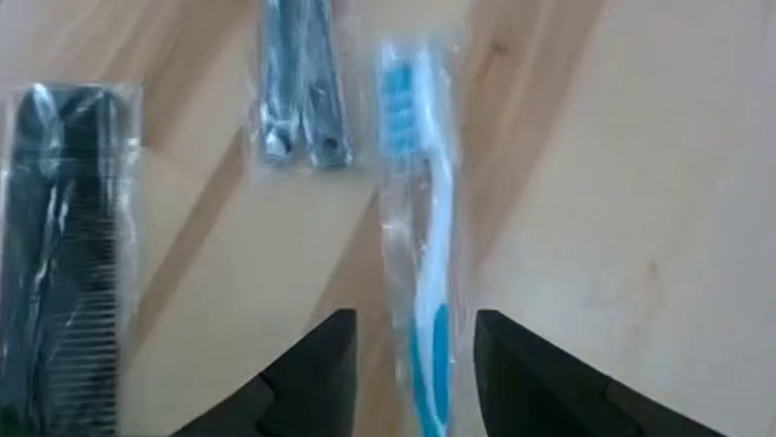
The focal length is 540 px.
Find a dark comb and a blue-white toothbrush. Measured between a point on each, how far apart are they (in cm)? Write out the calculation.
Dark comb: at (61, 277), depth ~ 14.5 cm
Blue-white toothbrush: at (439, 226), depth ~ 14.7 cm
Difference across the image ~ 10.4 cm
Depth difference = 14.7 - 14.5 = 0.2 cm
Straight-line distance = sqrt(difference across the image**2 + depth difference**2) = sqrt(10.4**2 + 0.2**2) = 10.4 cm
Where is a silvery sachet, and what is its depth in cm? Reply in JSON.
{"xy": [297, 55], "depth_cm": 15.9}
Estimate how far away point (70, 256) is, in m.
0.15
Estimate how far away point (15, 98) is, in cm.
15.4
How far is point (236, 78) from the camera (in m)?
0.16
